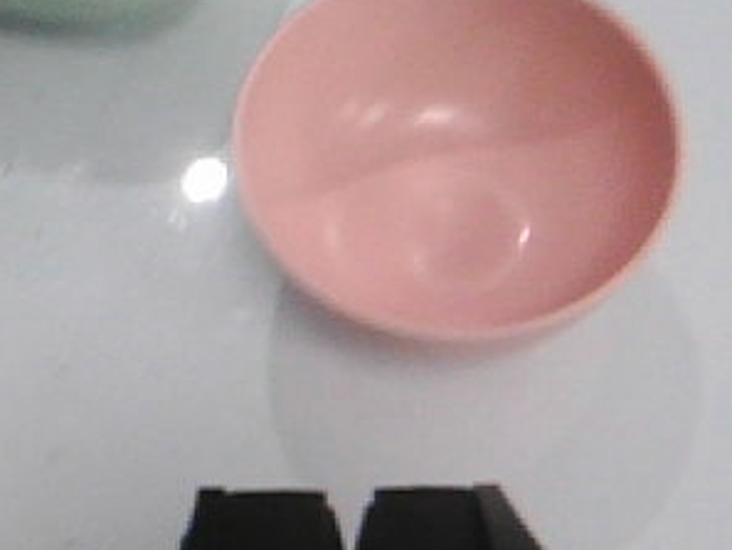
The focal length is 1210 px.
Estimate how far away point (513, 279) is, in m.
0.391
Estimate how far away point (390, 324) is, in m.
0.348
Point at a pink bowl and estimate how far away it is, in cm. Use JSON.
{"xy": [459, 134], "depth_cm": 42.2}
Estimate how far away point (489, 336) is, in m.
0.343
